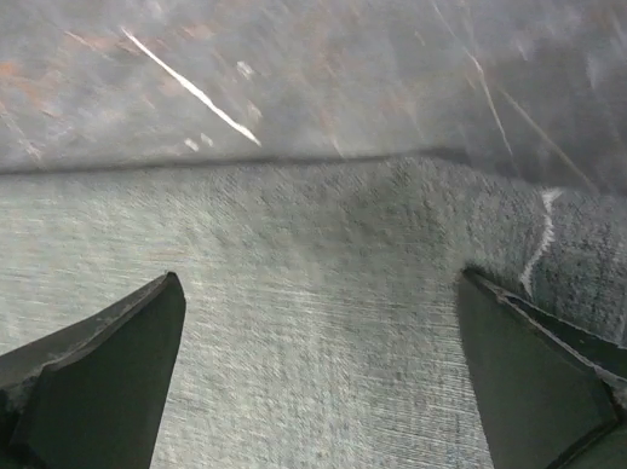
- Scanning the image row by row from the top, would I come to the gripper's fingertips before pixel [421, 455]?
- yes
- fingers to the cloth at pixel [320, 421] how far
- approx. 0.065 meters
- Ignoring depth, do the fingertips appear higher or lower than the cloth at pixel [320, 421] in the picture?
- higher
